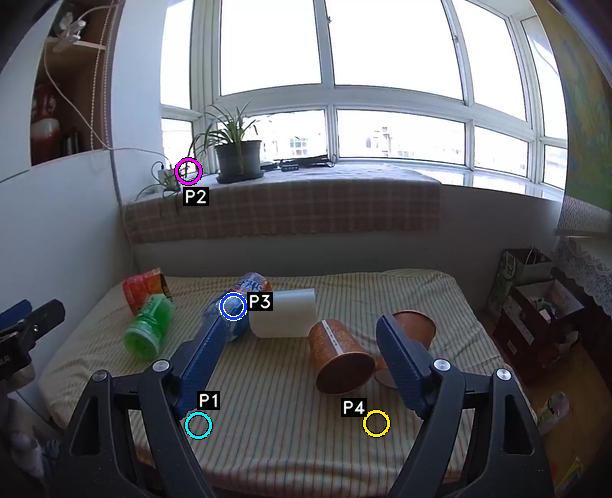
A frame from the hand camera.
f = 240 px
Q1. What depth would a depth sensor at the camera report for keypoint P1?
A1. 0.202 m

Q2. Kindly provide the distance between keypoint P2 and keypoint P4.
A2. 1.319 m

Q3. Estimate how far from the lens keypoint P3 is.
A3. 0.330 m

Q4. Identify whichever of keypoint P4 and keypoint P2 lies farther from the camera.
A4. Keypoint P2

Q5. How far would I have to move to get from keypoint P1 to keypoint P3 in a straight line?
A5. 0.179 m

